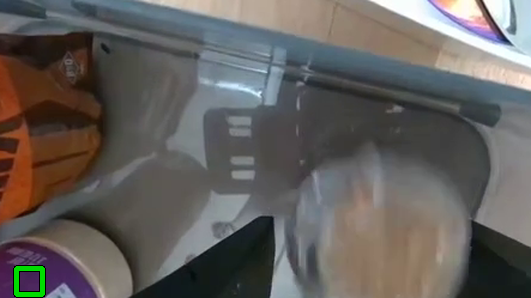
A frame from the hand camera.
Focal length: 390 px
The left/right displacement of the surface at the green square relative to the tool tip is nine centimetres to the left.
